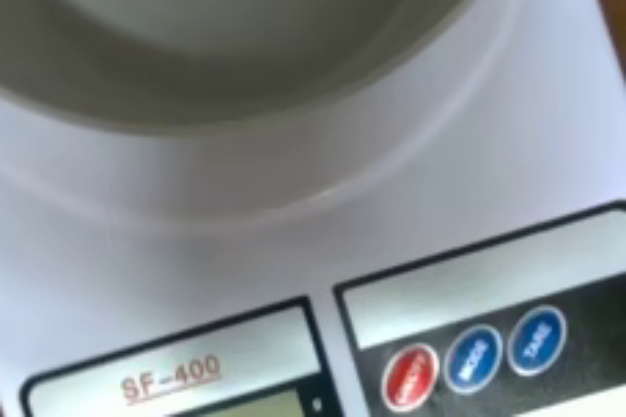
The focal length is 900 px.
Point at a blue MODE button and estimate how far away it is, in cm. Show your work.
Position in the image: (539, 336)
Edge pixels: (512, 366), (563, 316)
Apparent span = sqrt((563 - 512)^2 + (366 - 316)^2) = 71 px
True span: about 1.5 cm
Distance from the camera = focal length * true span / apparent span = 900 * 1.5 / 71 = 19.0 cm
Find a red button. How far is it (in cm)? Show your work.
Position in the image: (410, 374)
Edge pixels: (393, 410), (425, 346)
Apparent span = sqrt((425 - 393)^2 + (410 - 346)^2) = 72 px
True span: about 1.6 cm
Distance from the camera = focal length * true span / apparent span = 900 * 1.6 / 72 = 20.0 cm
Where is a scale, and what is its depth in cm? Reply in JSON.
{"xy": [339, 319], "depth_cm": 19.5}
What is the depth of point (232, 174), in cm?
18.5
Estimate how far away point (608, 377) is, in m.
0.194
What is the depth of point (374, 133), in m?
0.180
